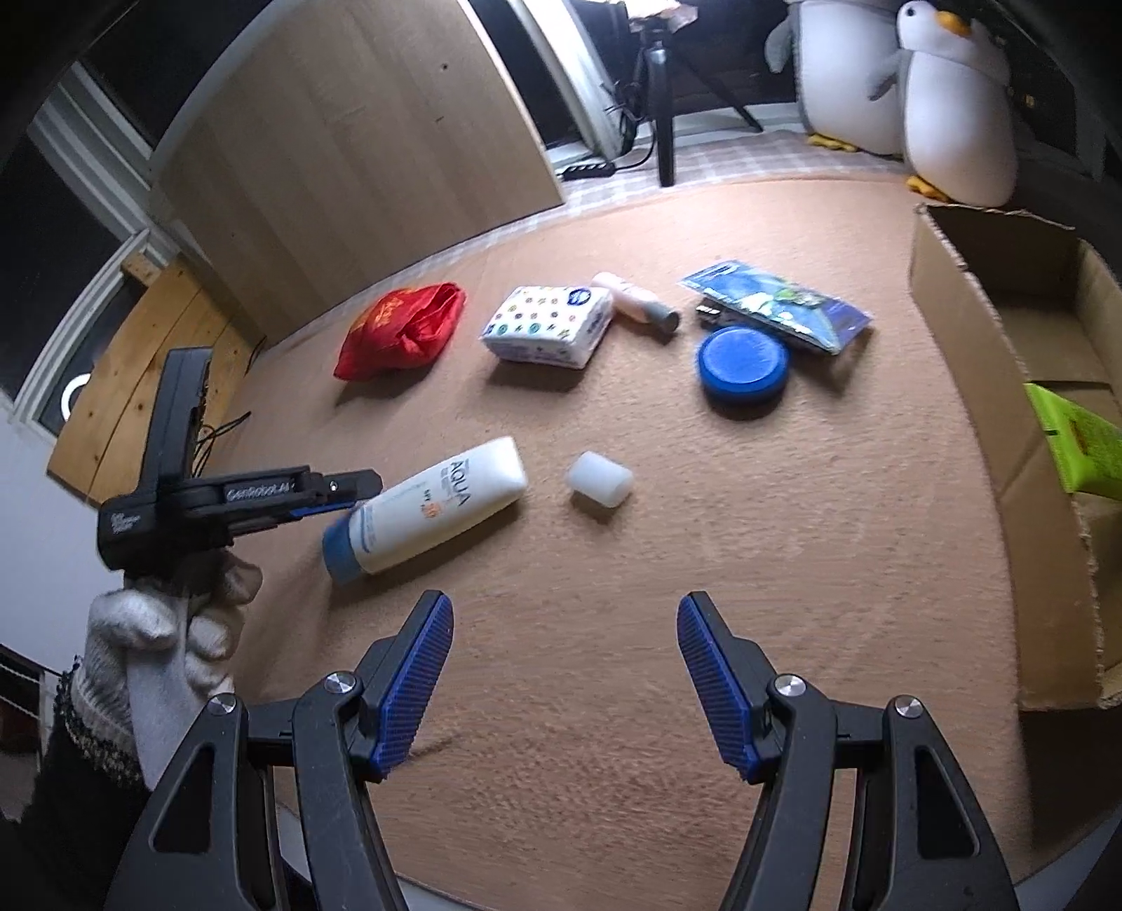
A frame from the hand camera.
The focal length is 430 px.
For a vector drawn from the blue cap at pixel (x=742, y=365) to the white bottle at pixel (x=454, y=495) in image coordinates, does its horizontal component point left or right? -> left
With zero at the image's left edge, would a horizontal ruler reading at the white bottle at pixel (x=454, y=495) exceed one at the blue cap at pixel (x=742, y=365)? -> no
